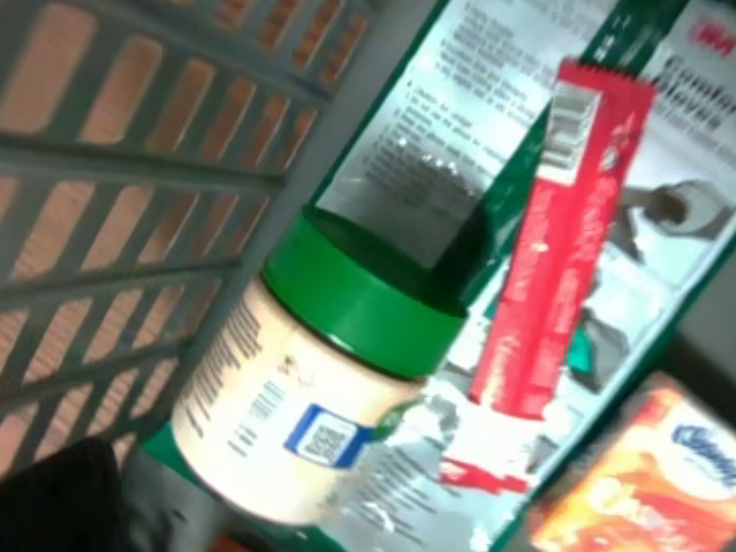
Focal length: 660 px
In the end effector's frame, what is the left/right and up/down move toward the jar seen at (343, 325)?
2.3 cm to the left / 3.1 cm down
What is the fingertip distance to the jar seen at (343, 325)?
~9.5 cm
